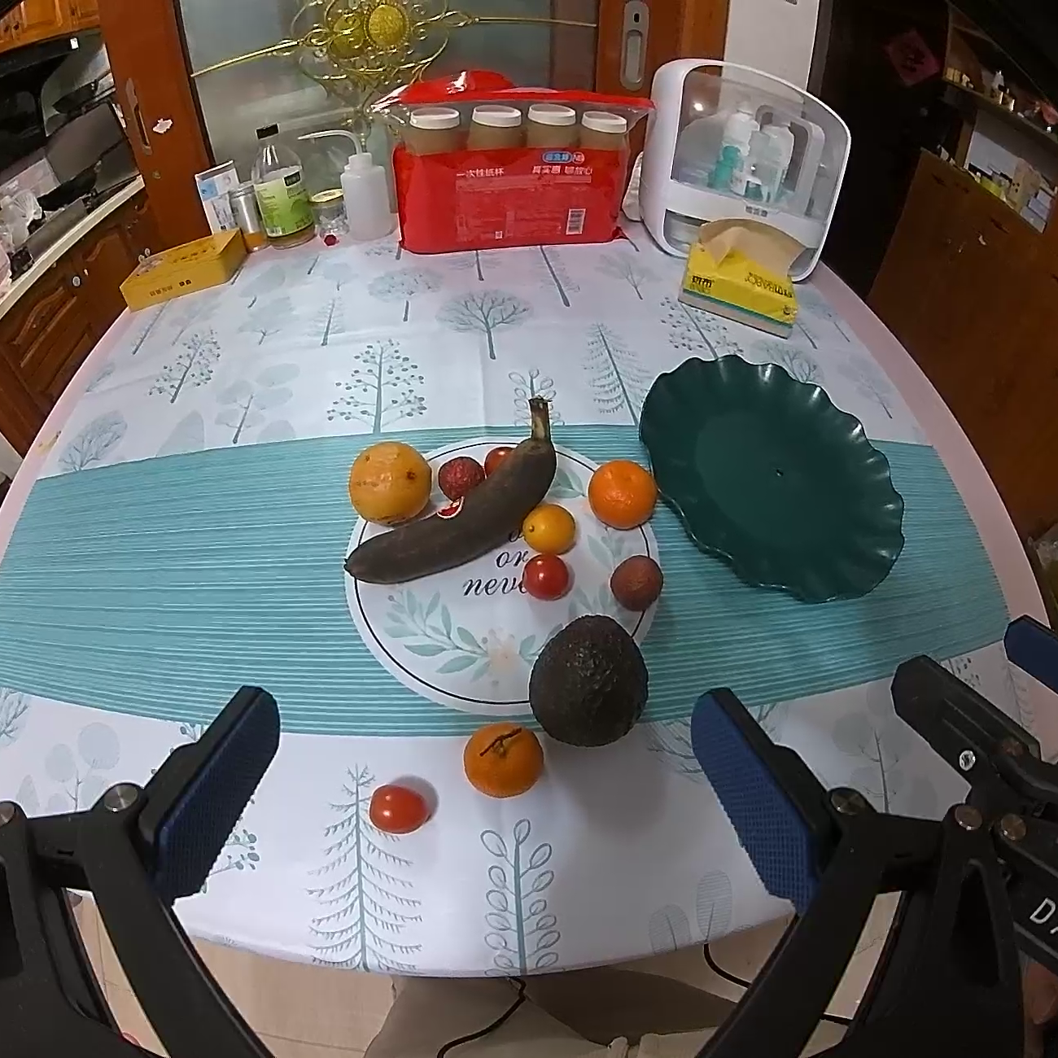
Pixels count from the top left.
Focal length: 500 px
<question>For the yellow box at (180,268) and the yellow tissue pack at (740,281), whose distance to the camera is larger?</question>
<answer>The yellow box.</answer>
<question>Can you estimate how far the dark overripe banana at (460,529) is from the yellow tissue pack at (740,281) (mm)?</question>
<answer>It's about 421 millimeters.</answer>
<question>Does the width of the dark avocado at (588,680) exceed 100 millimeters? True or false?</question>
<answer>False.</answer>
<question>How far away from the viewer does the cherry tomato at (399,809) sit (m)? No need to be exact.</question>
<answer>It's about 0.22 meters away.</answer>
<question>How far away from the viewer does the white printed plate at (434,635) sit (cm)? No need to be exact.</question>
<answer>Its depth is about 29 centimeters.</answer>
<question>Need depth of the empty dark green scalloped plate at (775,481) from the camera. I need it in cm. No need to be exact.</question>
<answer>Approximately 34 centimeters.</answer>
